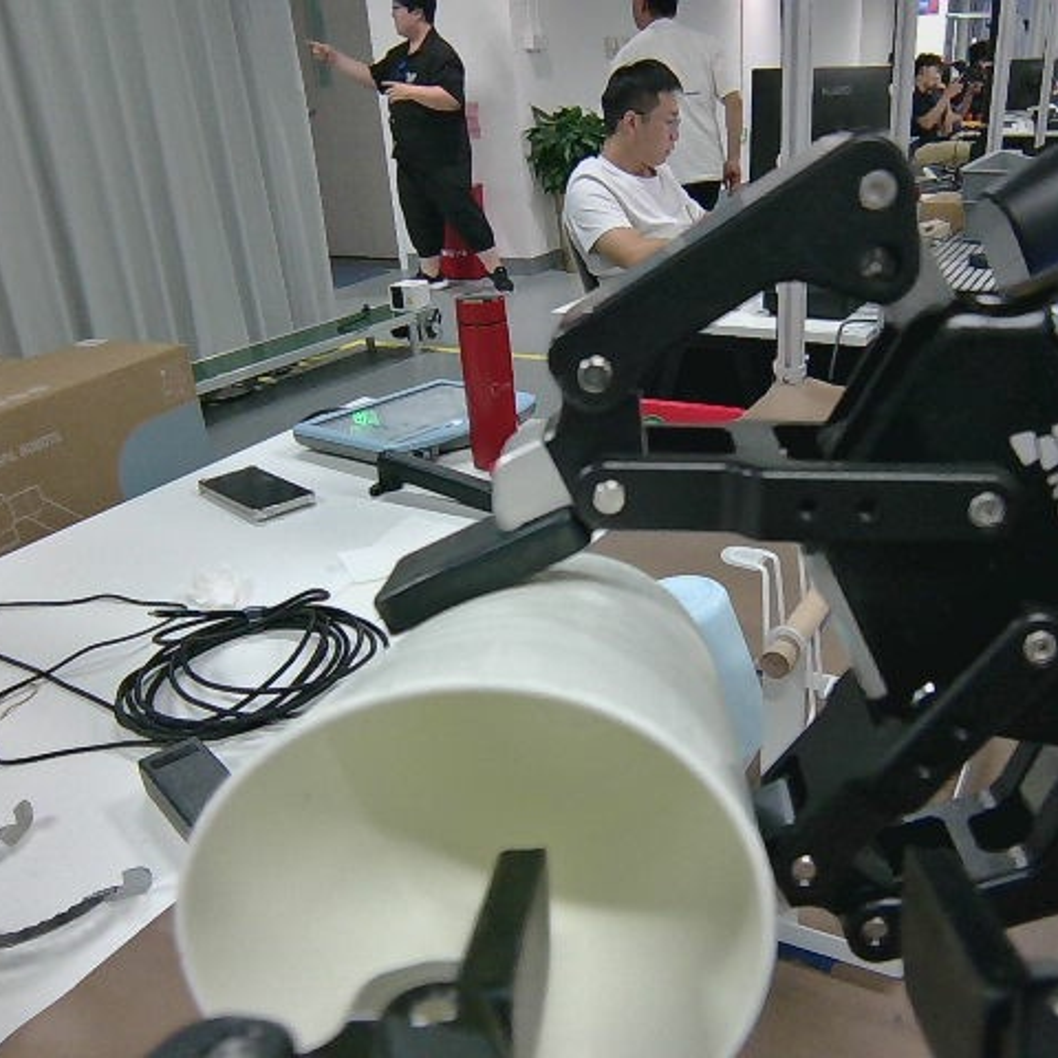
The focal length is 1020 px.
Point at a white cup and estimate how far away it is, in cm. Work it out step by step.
Position in the image: (461, 770)
Edge pixels: (208, 806), (748, 806)
Size in the image = 748 - 208 = 540 px
True size ≈ 8.2 cm
Depth = focal length × true size / size in the image = 1020 × 8.2 / 540 = 15.5 cm
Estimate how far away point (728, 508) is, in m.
0.16
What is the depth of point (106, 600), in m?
1.05
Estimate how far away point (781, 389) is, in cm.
135.3
